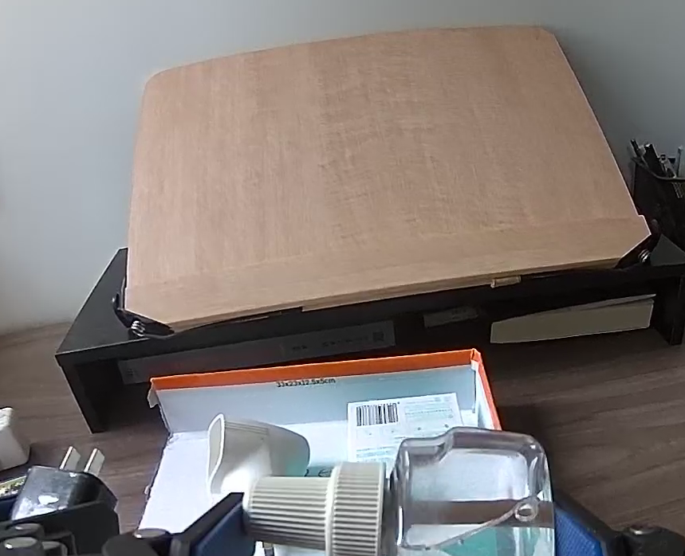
- Depth check: which is nearer the camera, the surface at (x=371, y=424) or the surface at (x=393, y=107)?
- The surface at (x=371, y=424) is closer.
- Between the surface at (x=372, y=540) and the surface at (x=627, y=459), what's closest to the camera?
- The surface at (x=372, y=540) is the nearer one.
- Please estimate how far the surface at (x=372, y=540) lies from the white holder at pixel (x=253, y=452).
- About 213 mm, straight-line.
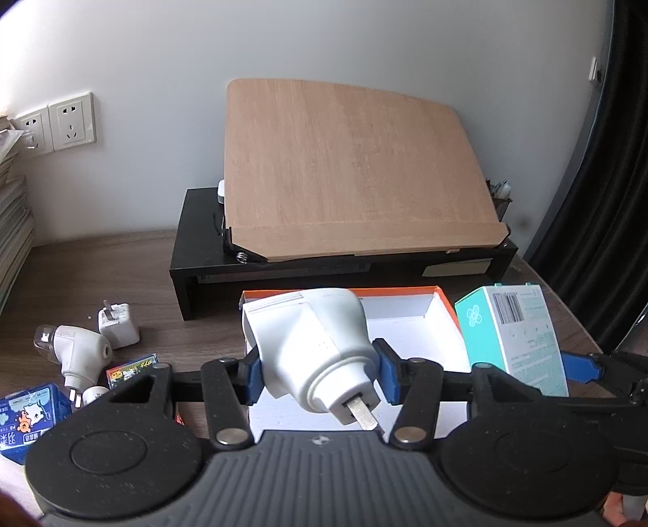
- Depth check: which is nearer the camera, the small white charger at pixel (x=120, y=326) or the surface at (x=384, y=88)?
- The small white charger at pixel (x=120, y=326) is closer.
- Between the black riser shelf at pixel (x=195, y=259) and the worktop at pixel (x=122, y=275), what's closest to the camera?
- The black riser shelf is the nearer one.
- Please estimate how far the black riser shelf at pixel (x=195, y=259) lies from the surface at (x=428, y=46).
- About 474 mm, straight-line.
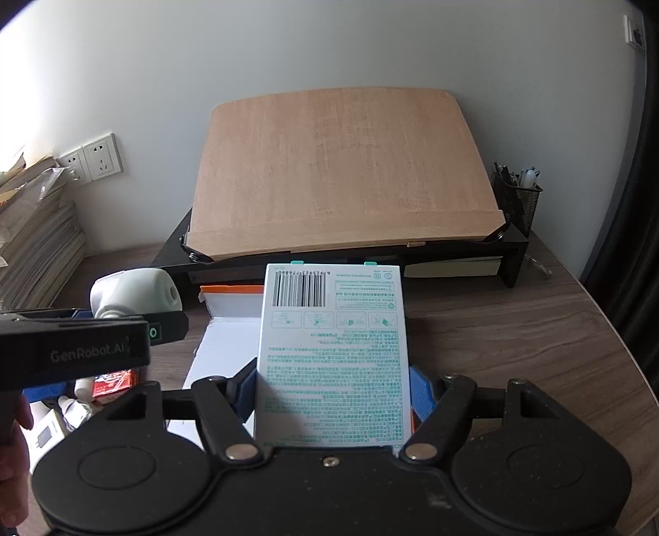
- Depth check: which is nearer the camera, the surface at (x=119, y=208) or the white-and-teal carton at pixel (x=334, y=351)?
- The white-and-teal carton at pixel (x=334, y=351) is closer.
- Between the surface at (x=389, y=371) and the surface at (x=225, y=318), what's closest to the camera?
- The surface at (x=389, y=371) is the nearer one.
- Please estimate how far the white-and-teal carton at pixel (x=334, y=351) lies from the surface at (x=225, y=318).
- About 276 mm, straight-line.
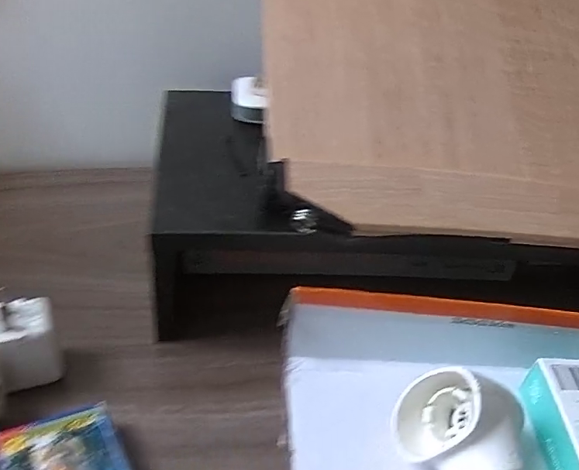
- Depth check: which is nearer the camera, the surface at (x=570, y=416) or the colourful card pack at pixel (x=67, y=464)?
- The colourful card pack at pixel (x=67, y=464) is closer.
- Please estimate how far the colourful card pack at pixel (x=67, y=464) lies from the white plug adapter at pixel (x=454, y=433).
- About 177 mm, straight-line.
